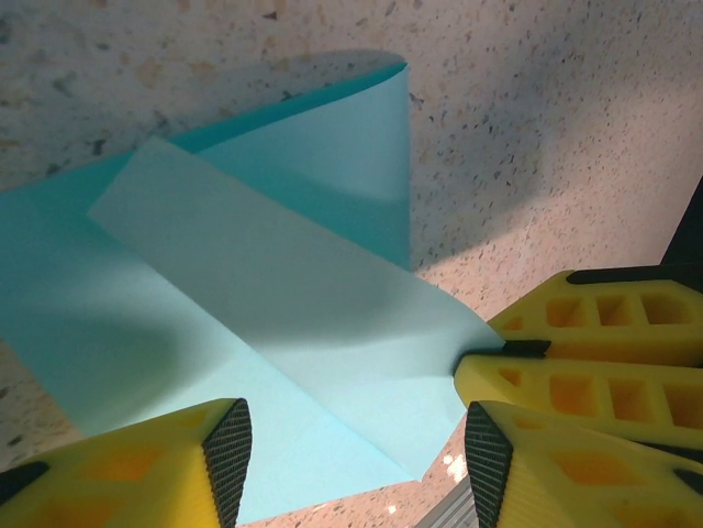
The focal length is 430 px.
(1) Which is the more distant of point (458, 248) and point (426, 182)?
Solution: Point (458, 248)
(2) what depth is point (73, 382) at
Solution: 80 mm
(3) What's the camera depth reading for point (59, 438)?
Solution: 83 mm
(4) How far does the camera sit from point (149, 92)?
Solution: 69 mm
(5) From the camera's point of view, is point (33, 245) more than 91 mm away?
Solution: No
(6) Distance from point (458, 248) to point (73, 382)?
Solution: 127 mm
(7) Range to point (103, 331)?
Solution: 80 mm
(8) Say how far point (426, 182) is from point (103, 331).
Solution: 94 mm
